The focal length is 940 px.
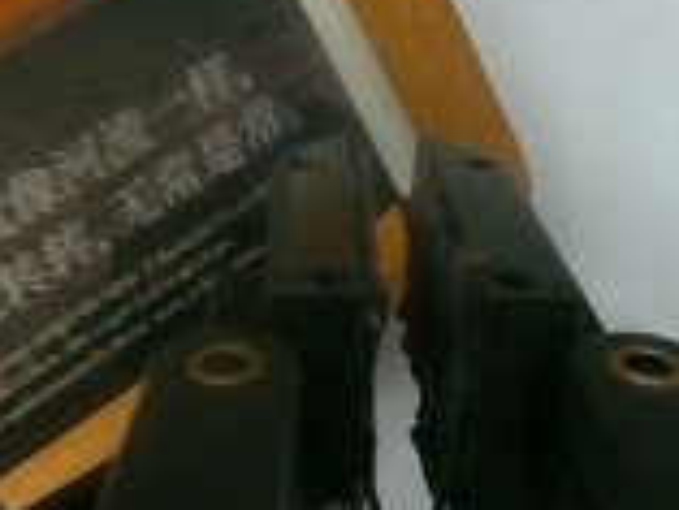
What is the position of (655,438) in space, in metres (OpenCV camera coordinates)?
(0.020, 0.012, 0.063)

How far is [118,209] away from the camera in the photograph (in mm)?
101

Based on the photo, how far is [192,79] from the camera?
0.332ft

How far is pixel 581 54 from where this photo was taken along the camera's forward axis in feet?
0.603

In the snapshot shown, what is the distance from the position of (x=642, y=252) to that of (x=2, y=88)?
11.5 centimetres

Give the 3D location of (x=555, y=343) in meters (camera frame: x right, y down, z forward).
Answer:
(0.017, 0.007, 0.076)

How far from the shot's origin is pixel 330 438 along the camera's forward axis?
3.09 inches

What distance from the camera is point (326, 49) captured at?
4.17 inches

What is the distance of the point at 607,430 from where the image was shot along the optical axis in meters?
0.065

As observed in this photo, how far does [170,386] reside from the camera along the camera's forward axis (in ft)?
0.220

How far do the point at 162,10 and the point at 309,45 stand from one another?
0.017m

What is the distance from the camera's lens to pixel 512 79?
7.13 inches

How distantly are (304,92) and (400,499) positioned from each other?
0.241 feet

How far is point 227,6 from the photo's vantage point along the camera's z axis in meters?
0.100

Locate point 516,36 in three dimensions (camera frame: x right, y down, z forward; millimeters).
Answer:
(35, -43, 185)
